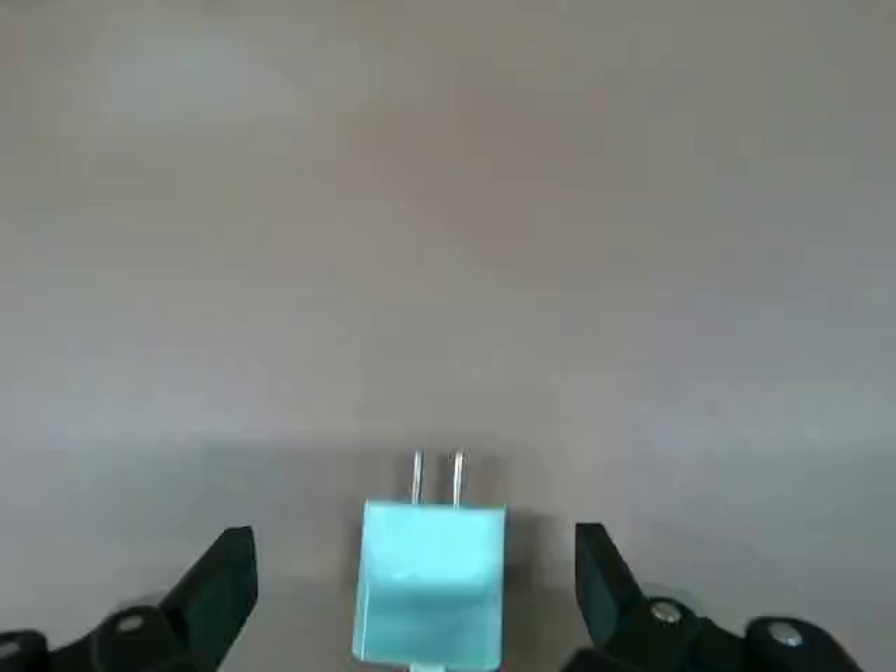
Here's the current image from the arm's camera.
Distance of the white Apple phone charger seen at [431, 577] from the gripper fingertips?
My estimate: 1.4 centimetres.
